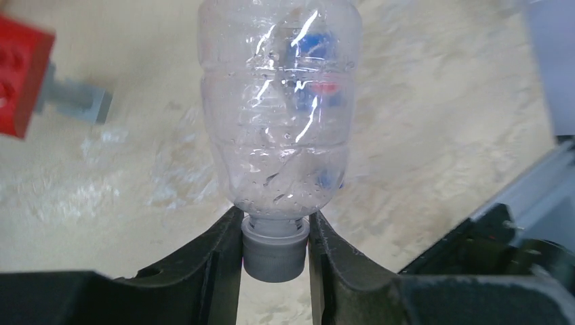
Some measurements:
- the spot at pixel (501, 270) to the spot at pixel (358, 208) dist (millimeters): 210
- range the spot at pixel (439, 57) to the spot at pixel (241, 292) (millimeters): 422
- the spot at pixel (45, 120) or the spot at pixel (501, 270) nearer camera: spot at pixel (45, 120)
